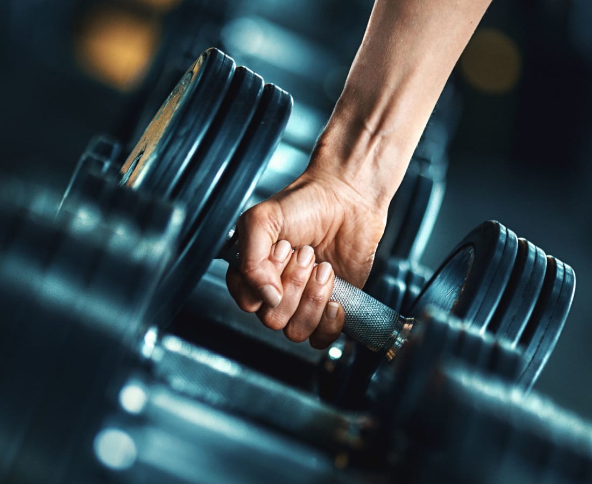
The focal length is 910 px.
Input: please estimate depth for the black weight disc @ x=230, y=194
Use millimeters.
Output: 582 millimeters
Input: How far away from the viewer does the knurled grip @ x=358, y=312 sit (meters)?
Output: 0.62 meters
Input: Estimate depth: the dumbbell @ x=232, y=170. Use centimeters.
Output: 59 centimeters
